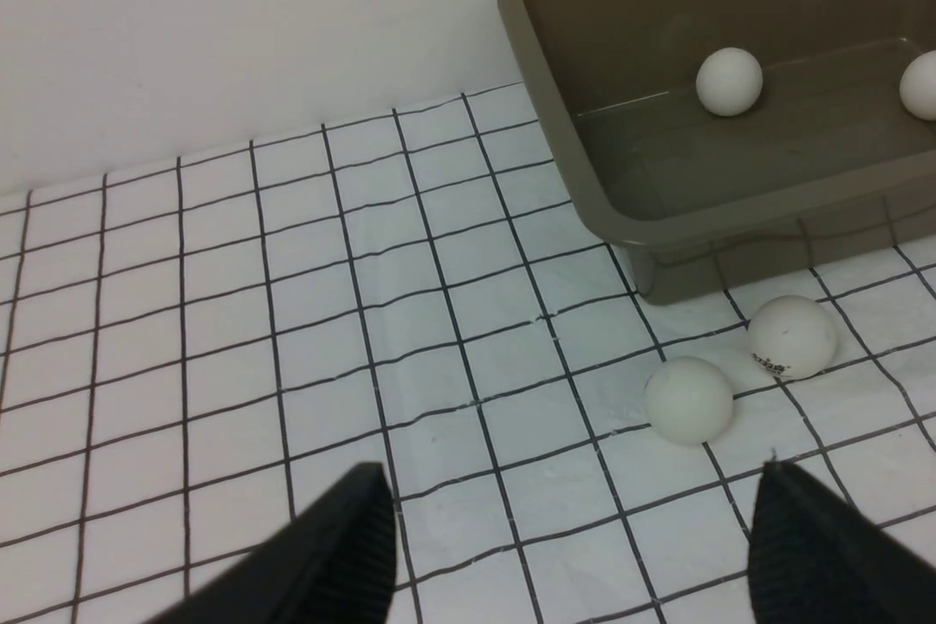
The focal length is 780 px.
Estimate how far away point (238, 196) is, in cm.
50.1
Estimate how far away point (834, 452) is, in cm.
35.9
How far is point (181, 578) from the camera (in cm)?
35.0
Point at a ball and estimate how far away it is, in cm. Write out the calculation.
Location: (731, 76)
Edges: (729, 48), (729, 115)
Size in the image = 115 - 48 = 67 px
True size ≈ 4.0 cm
Depth = focal length * true size / size in the image = 780 * 4.0 / 67 = 46.6 cm
